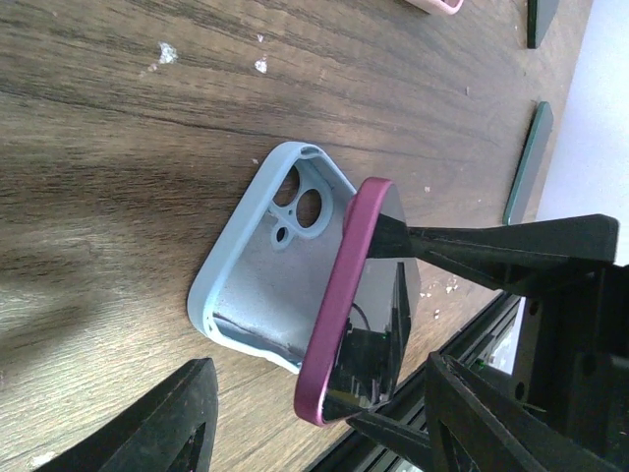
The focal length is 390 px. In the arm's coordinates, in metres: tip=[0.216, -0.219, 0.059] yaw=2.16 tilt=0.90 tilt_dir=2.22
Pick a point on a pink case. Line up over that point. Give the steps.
Pink case: pixel (364, 210)
Going straight down, the gripper lands at: (320, 379)
Error right in the picture ≈ 0.027 m
Error up in the picture ≈ 0.035 m
Picture right, in the arm's axes = (cos(yaw), sin(yaw)) = (cos(2.16), sin(2.16)) = (-0.556, 0.831)
Picture up, in the arm's axes = (-sin(yaw), cos(yaw)) = (-0.831, -0.556)
Move = error right × picture right + error up × picture up = 0.027 × (-0.556, 0.831) + 0.035 × (-0.831, -0.556) = (-0.044, 0.003) m
Target = tip + move = (0.216, -0.219) + (-0.044, 0.003) = (0.172, -0.216) m
Distance to move = √((-0.044)² + 0.003²) = 0.044 m
Lined up before the move (within 0.02 m)? 0.044 ≥ 0.02, so no
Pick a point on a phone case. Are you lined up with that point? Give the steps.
Phone case: pixel (260, 282)
Going straight down, the gripper lands at: (320, 379)
Error right in the picture ≈ 0.027 m, after correcting for the viewing angle (in raw pixels, the point is left of the landing spot)
Error up in the picture ≈ -0.001 m
Picture right, in the arm's axes = (cos(yaw), sin(yaw)) = (cos(2.16), sin(2.16)) = (-0.556, 0.831)
Picture up, in the arm's axes = (-sin(yaw), cos(yaw)) = (-0.831, -0.556)
Move = error right × picture right + error up × picture up = 0.027 × (-0.556, 0.831) + (-0.001) × (-0.831, -0.556) = (-0.014, 0.023) m
Target = tip + move = (0.216, -0.219) + (-0.014, 0.023) = (0.202, -0.196) m
Distance to move = √((-0.014)² + 0.023²) = 0.027 m
Lined up (within 0.02 m)? 0.027 ≥ 0.02, so no
